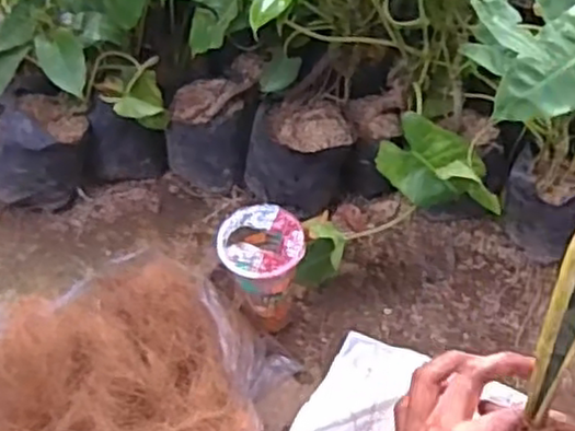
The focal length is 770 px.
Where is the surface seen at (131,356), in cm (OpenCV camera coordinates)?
(-14.7, 13.3, 72.7)

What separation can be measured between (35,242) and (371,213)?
452 millimetres

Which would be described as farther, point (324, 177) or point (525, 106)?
point (324, 177)

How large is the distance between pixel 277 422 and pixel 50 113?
1.627 ft

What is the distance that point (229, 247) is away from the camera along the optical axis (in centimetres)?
81.4

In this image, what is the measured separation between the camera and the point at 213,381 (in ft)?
2.432

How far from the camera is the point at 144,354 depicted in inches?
28.25

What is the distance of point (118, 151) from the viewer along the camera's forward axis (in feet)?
3.389

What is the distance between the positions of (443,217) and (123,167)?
0.434 m

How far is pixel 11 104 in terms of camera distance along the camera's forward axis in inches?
38.82

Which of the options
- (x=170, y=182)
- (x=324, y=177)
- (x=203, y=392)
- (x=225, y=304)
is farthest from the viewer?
(x=170, y=182)

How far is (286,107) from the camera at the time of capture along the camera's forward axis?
965mm

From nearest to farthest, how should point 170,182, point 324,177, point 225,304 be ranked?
point 225,304, point 324,177, point 170,182

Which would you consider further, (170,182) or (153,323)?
(170,182)

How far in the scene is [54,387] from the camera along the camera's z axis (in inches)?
28.14

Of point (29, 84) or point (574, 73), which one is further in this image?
point (29, 84)

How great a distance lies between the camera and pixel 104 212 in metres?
1.052

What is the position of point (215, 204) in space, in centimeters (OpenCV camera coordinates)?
(-9.8, -1.6, 104.6)

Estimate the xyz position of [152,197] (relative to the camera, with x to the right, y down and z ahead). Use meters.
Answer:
(-0.183, -0.025, 1.047)

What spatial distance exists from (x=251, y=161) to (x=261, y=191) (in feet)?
0.137

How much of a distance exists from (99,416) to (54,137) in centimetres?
42.1

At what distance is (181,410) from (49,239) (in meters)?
0.424

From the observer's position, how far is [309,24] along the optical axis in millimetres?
943
